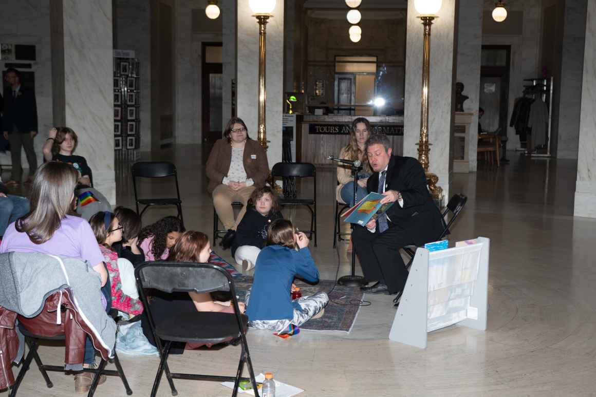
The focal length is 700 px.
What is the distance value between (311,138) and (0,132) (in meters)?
5.97

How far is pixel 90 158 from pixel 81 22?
5.61 ft

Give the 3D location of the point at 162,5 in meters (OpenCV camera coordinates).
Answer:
(-3.76, -5.33, 19.41)

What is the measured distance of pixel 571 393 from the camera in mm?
3545

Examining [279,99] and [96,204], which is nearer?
[96,204]

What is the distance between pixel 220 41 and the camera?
21.5 meters

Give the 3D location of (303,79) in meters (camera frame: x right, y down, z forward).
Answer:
(0.16, -3.47, 20.39)

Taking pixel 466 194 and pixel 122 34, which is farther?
pixel 122 34

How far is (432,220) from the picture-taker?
523cm

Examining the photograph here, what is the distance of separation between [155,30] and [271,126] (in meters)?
9.38

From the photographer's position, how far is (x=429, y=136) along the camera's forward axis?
33.0ft

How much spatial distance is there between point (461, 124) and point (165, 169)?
825cm

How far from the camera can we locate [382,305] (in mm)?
5051

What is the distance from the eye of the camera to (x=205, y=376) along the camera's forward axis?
332 cm

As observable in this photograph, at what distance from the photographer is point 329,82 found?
72.4 ft

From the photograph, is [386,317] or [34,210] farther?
[386,317]

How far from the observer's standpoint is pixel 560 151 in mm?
18062

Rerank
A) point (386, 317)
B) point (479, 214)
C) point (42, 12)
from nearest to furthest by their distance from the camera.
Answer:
point (386, 317) → point (479, 214) → point (42, 12)

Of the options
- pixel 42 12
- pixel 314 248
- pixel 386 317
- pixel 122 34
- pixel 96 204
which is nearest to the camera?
pixel 386 317

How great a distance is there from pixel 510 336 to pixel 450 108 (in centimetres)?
607

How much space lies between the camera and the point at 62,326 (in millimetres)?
3180

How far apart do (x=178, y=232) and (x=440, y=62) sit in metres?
6.31

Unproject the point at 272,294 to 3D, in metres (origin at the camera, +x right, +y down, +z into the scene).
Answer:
(-0.15, 0.57, 4.19)
